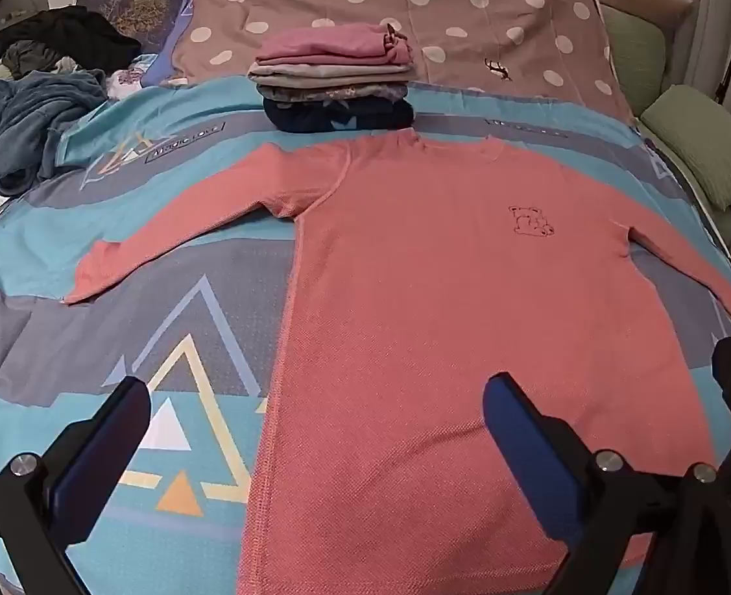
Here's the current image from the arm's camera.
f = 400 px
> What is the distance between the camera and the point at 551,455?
3.0 inches.
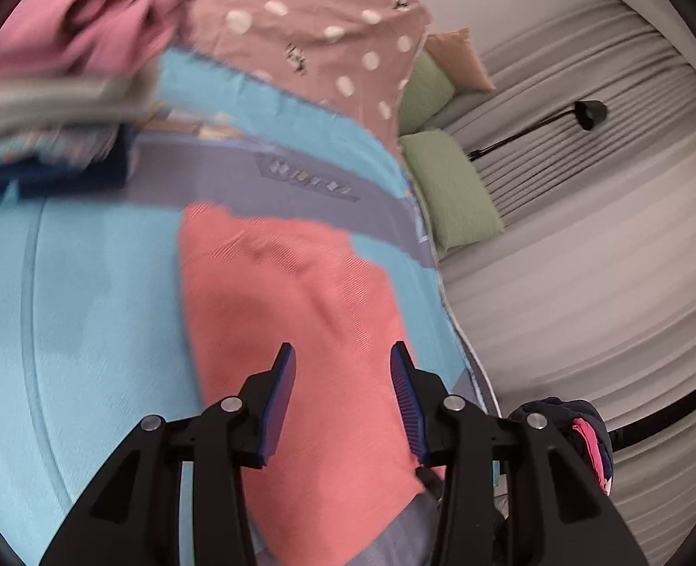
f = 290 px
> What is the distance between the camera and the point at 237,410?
2.8 inches.
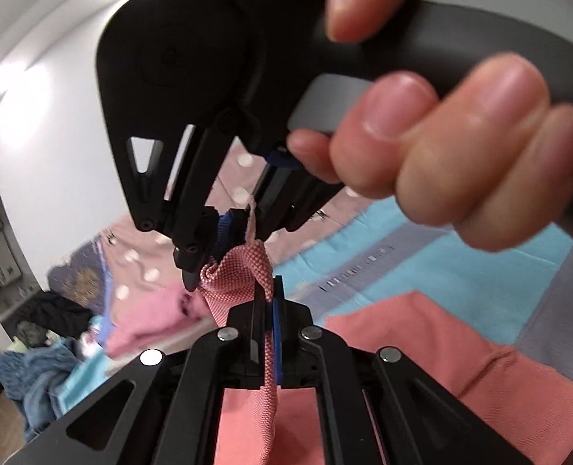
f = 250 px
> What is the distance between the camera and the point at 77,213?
40.1 inches.
